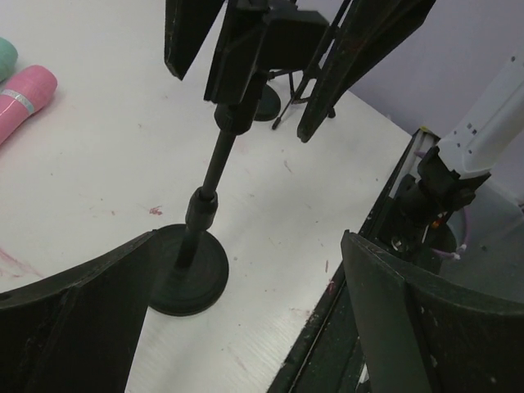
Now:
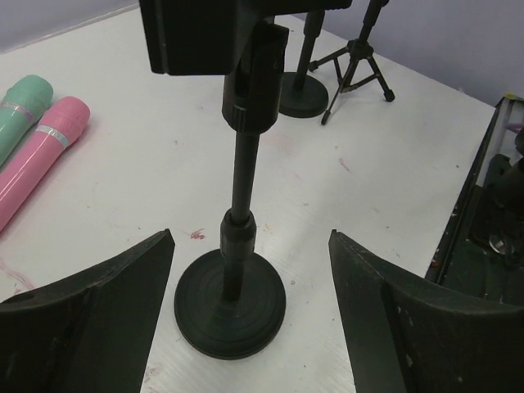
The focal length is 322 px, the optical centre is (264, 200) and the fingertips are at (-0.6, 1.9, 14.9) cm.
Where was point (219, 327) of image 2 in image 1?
[170, 288]
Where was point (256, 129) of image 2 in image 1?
[237, 132]
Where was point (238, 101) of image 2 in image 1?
[229, 112]
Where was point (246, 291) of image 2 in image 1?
[197, 260]
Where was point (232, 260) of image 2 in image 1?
[194, 230]
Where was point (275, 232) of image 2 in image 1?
[224, 216]
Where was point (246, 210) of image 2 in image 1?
[213, 190]
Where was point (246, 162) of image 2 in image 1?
[222, 154]
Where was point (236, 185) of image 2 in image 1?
[210, 170]
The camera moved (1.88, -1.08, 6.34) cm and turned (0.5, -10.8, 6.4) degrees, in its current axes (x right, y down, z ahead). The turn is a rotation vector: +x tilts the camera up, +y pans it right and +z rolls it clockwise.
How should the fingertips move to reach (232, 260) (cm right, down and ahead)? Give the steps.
Match in image 1: (194, 230)
Lens distortion: small
Corrected for the turn = (194, 230) rotated by (-0.5, 10.8, -6.4) degrees = (259, 236)
Disparity in x = 259 - 232 = 27 px
Pixels from centre = 259 - 264 = -5 px
Depth = (focal length * move right - pixels from centre * move ahead) / disparity = (322 * 1.88 - (-5) * 6.34) / 27 = (605.36 - (-31.7)) / 27 = 637.06 / 27 = 23.6 cm
Right of the camera = (x - centre x) * depth / focal length = (232 - 264) * 23.6 / 322 = -2.3 cm
Down from the camera = (y - centre y) * depth / focal length = (260 - 200) * 23.6 / 322 = 4.4 cm
From the fingertips = (right, down, depth) - fingertips = (-2.3, 4.4, 23.6) - (-0.6, 1.9, 14.9) = (-1.7, 2.5, 8.7) cm
Between the fingers? no
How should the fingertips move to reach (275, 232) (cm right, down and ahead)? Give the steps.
Match in image 1: (224, 216)
Lens distortion: small
Corrected for the turn = (224, 216) rotated by (-0.5, 10.8, -6.4) degrees = (287, 220)
Disparity in x = 287 - 275 = 12 px
Pixels from centre = 287 - 264 = 23 px
Depth = (focal length * move right - pixels from centre * move ahead) / disparity = (322 * 1.88 - 23 * 6.34) / 12 = (605.36 - 145.82) / 12 = 459.54 / 12 = 38.3 cm
Right of the camera = (x - centre x) * depth / focal length = (275 - 264) * 38.3 / 322 = 1.3 cm
Down from the camera = (y - centre y) * depth / focal length = (232 - 200) * 38.3 / 322 = 3.8 cm
From the fingertips = (right, down, depth) - fingertips = (1.3, 3.8, 38.3) - (-0.6, 1.9, 14.9) = (1.9, 1.9, 23.4) cm
Between the fingers? no
